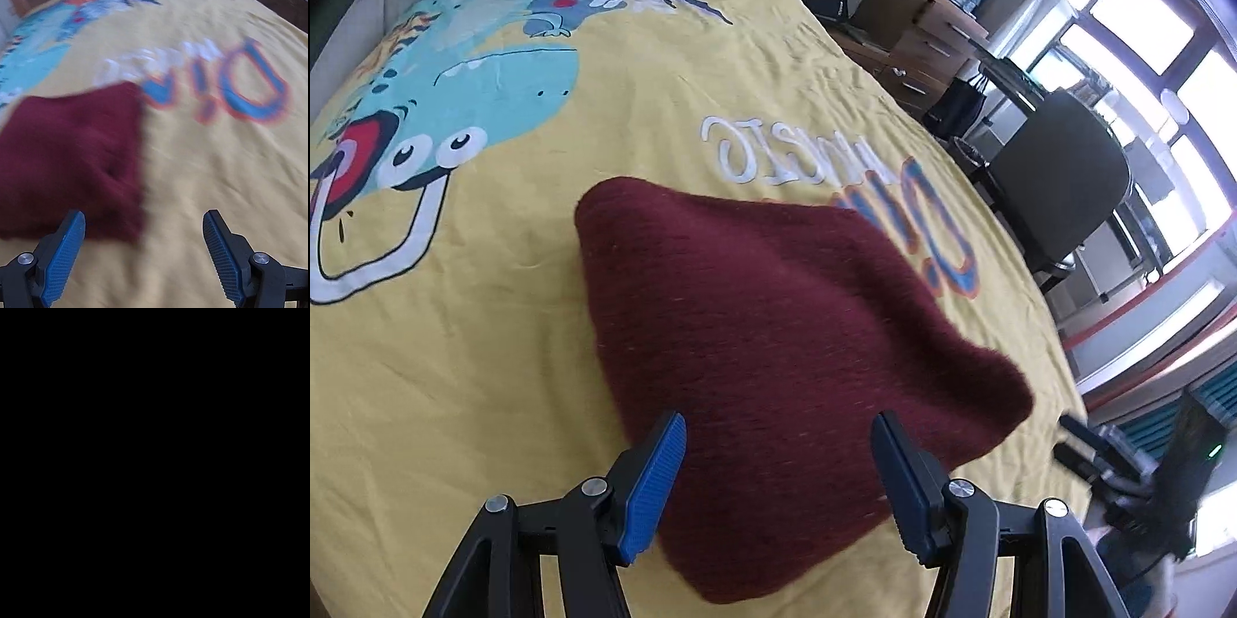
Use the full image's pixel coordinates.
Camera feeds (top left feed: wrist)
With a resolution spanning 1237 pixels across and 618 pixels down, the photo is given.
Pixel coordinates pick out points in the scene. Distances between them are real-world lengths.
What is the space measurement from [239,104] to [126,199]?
20.8 cm

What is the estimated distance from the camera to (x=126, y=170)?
0.862ft

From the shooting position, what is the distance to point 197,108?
32.3cm

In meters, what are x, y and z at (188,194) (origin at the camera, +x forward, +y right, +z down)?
(0.244, 0.038, 0.044)

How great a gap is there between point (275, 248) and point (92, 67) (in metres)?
0.512

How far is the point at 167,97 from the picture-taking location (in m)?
0.351

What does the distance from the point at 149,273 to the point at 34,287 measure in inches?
6.40

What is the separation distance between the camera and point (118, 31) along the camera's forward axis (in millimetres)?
639

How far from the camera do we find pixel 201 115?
313 mm

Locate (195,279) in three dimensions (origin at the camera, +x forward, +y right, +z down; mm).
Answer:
(191, 41, 120)

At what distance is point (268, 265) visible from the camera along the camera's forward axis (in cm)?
6.9

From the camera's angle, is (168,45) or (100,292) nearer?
(100,292)

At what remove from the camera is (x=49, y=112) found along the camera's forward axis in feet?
1.031

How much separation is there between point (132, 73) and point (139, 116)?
14.6 centimetres

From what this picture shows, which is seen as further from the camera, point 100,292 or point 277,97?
point 277,97

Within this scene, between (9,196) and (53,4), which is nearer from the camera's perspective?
(9,196)

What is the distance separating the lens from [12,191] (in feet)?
0.697

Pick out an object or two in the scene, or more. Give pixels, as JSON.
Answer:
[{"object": "garment", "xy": [66, 166]}]
